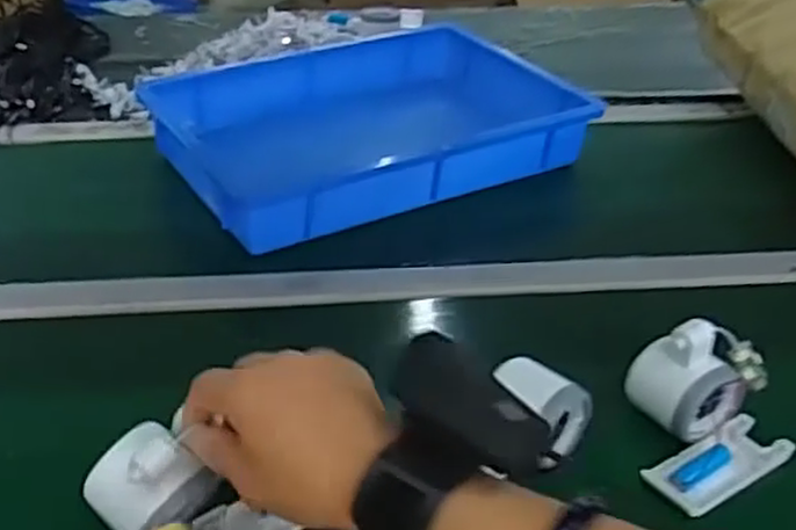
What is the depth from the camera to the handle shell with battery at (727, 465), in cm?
54.6
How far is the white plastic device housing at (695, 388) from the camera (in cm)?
56.1
